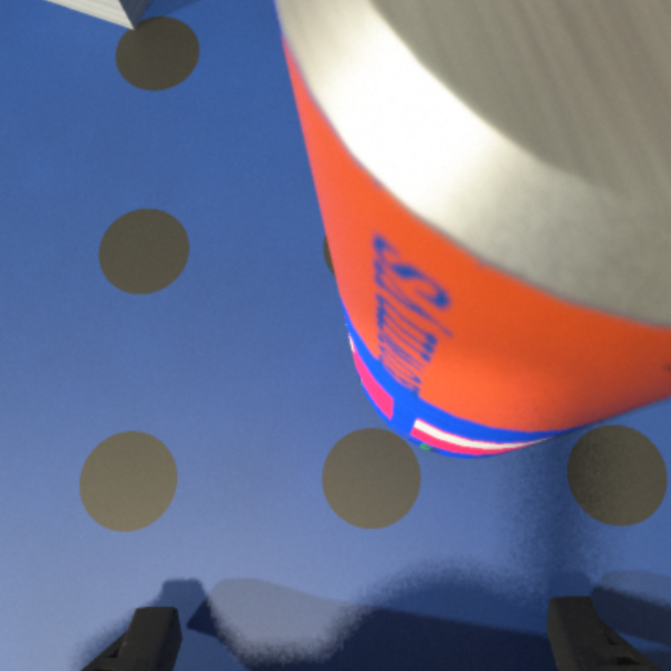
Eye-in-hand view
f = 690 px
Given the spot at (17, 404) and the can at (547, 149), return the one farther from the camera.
the spot at (17, 404)
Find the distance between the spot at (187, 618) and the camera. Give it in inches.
6.2 inches
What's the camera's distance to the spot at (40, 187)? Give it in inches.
7.2 inches
